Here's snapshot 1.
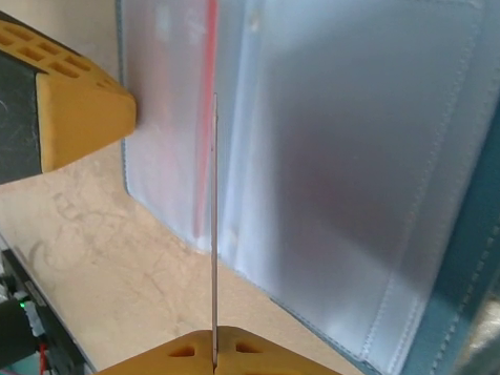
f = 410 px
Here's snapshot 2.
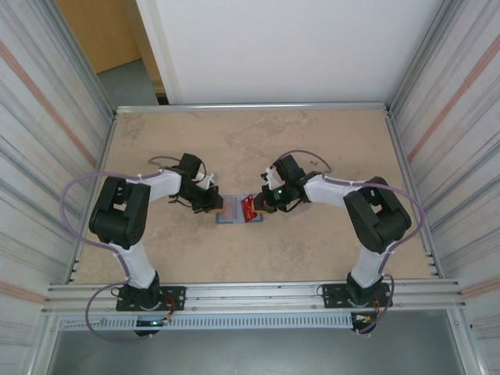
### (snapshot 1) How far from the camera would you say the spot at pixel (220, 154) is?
It's about 6in away.

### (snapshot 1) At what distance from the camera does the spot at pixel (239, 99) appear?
It's about 5in away.

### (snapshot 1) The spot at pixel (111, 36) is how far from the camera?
About 7in from the camera.

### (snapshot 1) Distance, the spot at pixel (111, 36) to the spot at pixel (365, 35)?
5in or so.

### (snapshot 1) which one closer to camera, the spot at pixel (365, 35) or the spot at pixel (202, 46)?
The spot at pixel (365, 35), by the look of it.

